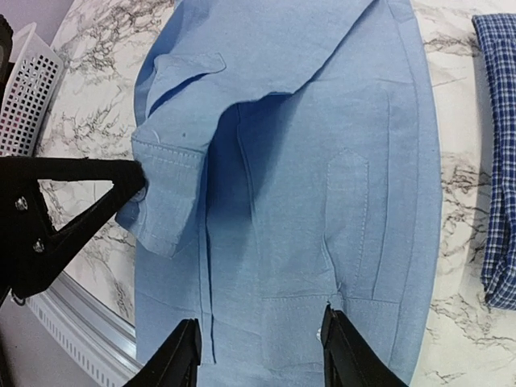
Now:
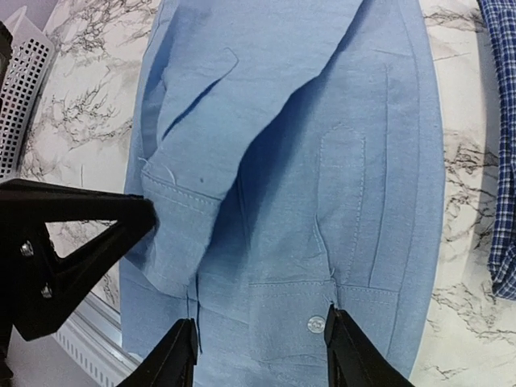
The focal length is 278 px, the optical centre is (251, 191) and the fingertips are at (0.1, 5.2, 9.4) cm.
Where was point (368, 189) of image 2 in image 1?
[371, 210]
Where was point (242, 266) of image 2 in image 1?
[255, 281]
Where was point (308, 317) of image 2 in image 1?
[317, 328]
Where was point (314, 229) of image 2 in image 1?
[322, 247]
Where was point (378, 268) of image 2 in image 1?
[381, 282]
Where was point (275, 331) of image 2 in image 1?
[286, 341]
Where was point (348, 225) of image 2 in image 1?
[353, 243]
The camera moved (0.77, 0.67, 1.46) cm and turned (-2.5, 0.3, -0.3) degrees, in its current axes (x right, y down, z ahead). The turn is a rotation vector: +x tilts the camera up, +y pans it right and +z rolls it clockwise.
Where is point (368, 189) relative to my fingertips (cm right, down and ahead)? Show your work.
In image 1: (371, 210)
Lens distortion: small
With the camera's turn undone = (371, 210) rotated by (2.5, -0.3, 0.3) degrees = (369, 198)
Disparity in y = 198 - 189 = 9 px, too small to triangulate
Depth by eye: about 16.1 cm
Right of the camera: about 7.2 cm
Down from the camera: about -0.1 cm
From the fingertips = (right, down, depth) - fingertips = (7.2, -0.1, 16.1) - (0.1, 5.2, 9.4) = (7.1, -5.3, 6.7) cm
Between the fingers? no
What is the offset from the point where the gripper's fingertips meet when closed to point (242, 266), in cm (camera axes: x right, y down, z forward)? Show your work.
In image 1: (255, 281)
Lens distortion: small
With the camera's turn undone = (255, 281) rotated by (2.5, -0.3, 0.3) degrees = (253, 268)
Disparity in x = 253 - 242 = 11 px
Pixels from centre = 253 - 251 = 2 px
Depth = (focal length * move right - pixels from centre * move ahead) / disparity = (278 * 0.77 - 2 * 1.46) / 11 = (214.06 - 2.92) / 11 = 211.14 / 11 = 19.2 cm
Right of the camera = (x - centre x) * depth / focal length = (242 - 251) * 19.2 / 278 = -0.6 cm
Down from the camera = (y - centre y) * depth / focal length = (266 - 191) * 19.2 / 278 = 5.2 cm
From the fingertips = (right, down, depth) - fingertips = (-0.6, 5.2, 19.2) - (0.1, 5.2, 9.4) = (-0.7, 0.0, 9.8) cm
Between the fingers? no
